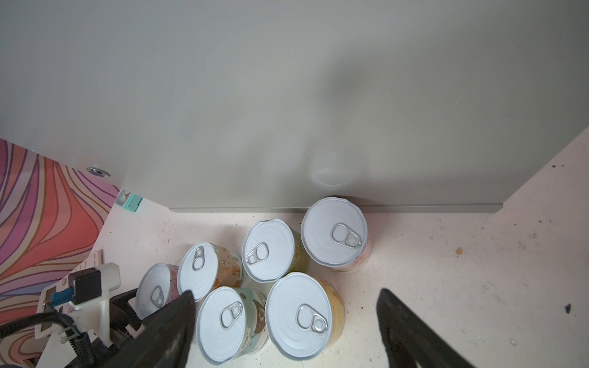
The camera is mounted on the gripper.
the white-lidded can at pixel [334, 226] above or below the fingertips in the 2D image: Above
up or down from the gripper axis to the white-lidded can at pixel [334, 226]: Down
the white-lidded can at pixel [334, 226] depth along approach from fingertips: 13 centimeters
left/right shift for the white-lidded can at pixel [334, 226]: Right: 6 centimeters
